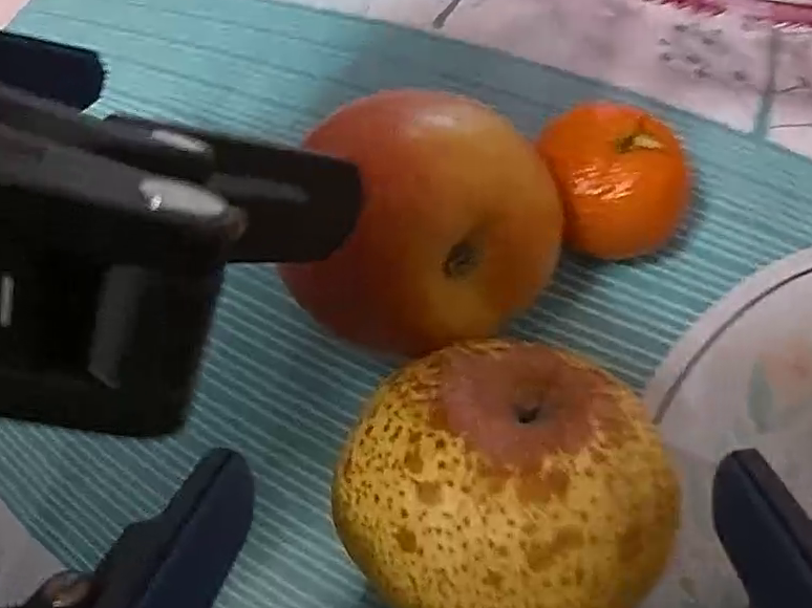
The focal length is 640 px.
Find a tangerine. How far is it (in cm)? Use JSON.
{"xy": [611, 179], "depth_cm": 16.0}
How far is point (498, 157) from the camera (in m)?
0.144
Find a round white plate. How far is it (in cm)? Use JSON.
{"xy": [775, 375], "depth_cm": 16.8}
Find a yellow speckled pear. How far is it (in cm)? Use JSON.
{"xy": [506, 495], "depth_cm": 10.5}
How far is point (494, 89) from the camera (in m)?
0.221
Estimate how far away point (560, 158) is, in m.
0.167
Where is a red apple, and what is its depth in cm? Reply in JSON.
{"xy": [423, 216], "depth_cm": 13.6}
